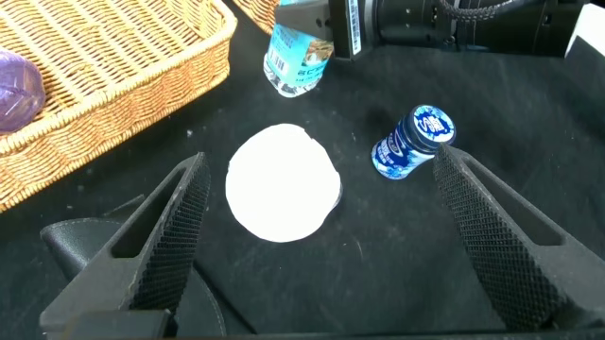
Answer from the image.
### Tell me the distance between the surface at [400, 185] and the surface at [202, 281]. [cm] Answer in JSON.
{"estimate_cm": 22.4}

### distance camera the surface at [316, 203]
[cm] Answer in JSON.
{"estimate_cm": 28.1}

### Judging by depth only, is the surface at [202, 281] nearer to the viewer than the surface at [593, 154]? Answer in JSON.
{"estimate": true}

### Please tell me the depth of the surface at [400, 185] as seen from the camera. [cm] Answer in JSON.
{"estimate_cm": 33.5}

